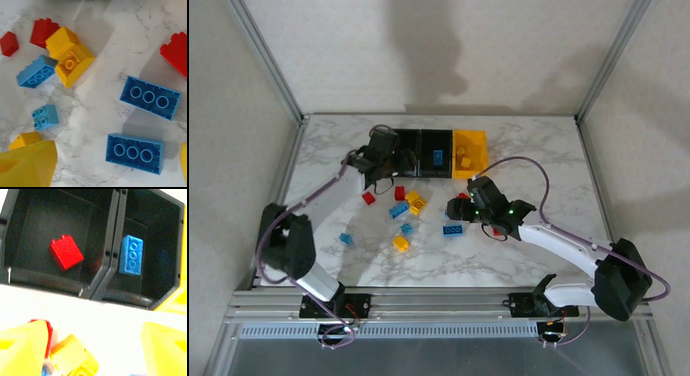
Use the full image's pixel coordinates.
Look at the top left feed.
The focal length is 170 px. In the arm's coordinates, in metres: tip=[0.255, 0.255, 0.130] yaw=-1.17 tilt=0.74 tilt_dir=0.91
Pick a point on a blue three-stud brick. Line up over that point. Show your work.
Blue three-stud brick: pixel (134, 152)
Going straight down, the gripper lands at: (161, 133)
Offset right in the picture ≈ -0.028 m
Offset up in the picture ≈ -0.021 m
Picture right, in the arm's axes = (cos(yaw), sin(yaw)) = (cos(-1.17), sin(-1.17)) = (0.390, -0.921)
Picture up, in the arm's axes = (-sin(yaw), cos(yaw)) = (0.921, 0.390)
Move = offset right · picture right + offset up · picture up = -0.028 · (0.390, -0.921) + (-0.021) · (0.921, 0.390) = (-0.030, 0.018) m
Target = tip + move = (0.255, 0.255) + (-0.030, 0.018) = (0.225, 0.273) m
Distance to move = √((-0.030)² + 0.018²) = 0.035 m
Lined up already (within 0.02 m)? 0.035 ≥ 0.02, so no
